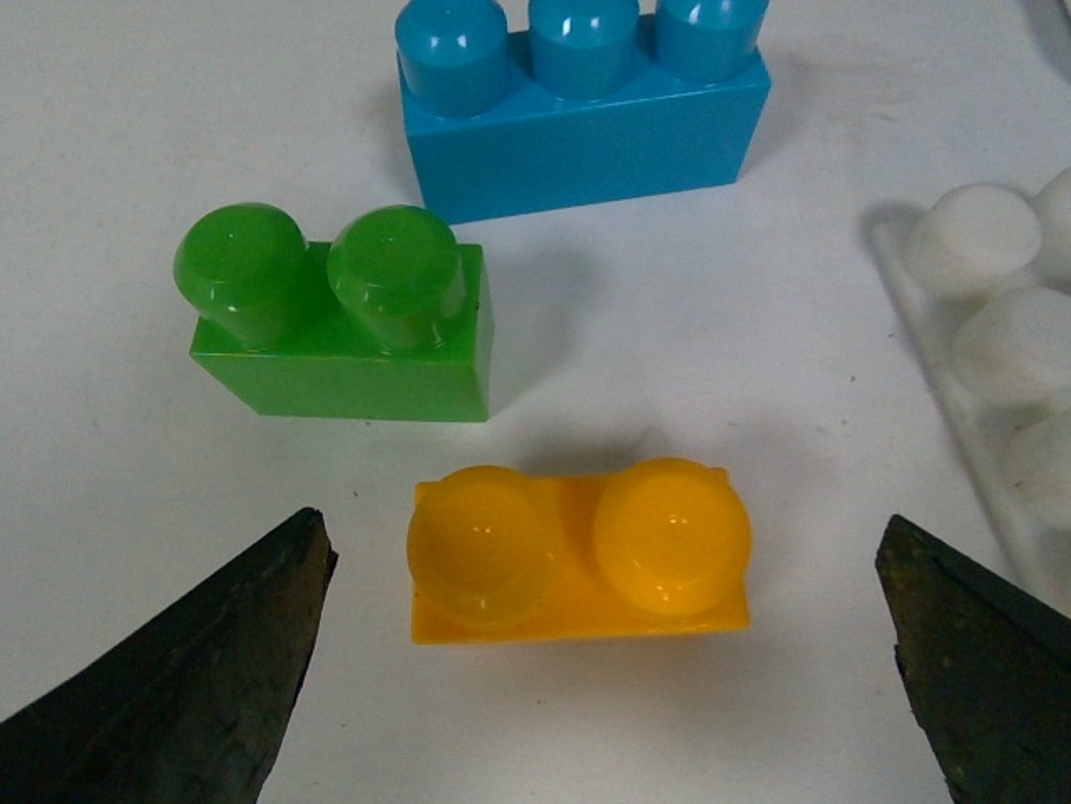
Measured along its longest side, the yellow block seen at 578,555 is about 57 mm.
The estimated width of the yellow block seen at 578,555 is 30 mm.
